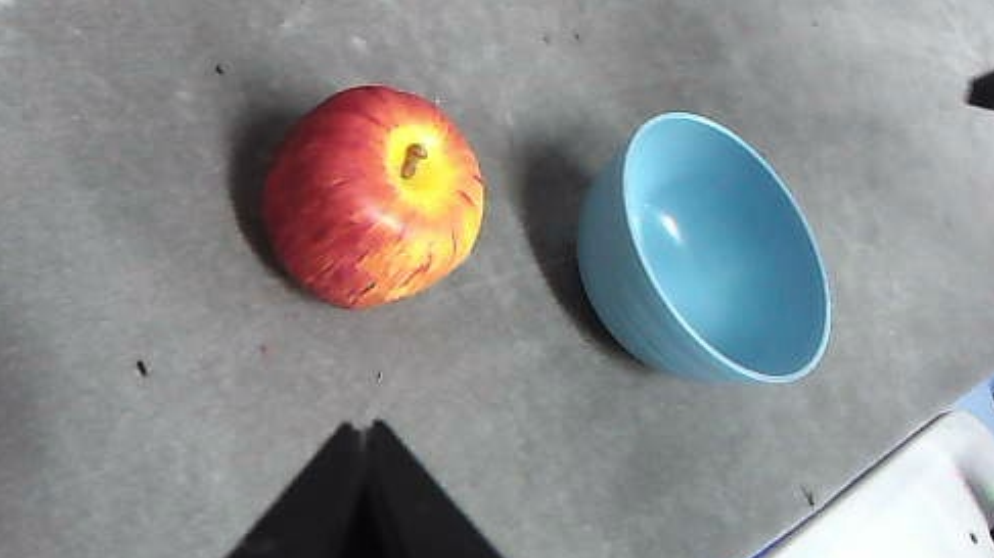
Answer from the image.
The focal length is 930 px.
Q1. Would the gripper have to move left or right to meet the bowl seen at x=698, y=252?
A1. Right

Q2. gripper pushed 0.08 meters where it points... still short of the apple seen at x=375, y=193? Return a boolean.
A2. True

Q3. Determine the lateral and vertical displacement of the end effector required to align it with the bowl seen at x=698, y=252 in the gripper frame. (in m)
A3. 0.16 meters right; 0.10 meters down

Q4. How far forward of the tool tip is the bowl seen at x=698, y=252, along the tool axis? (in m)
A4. About 0.32 meters

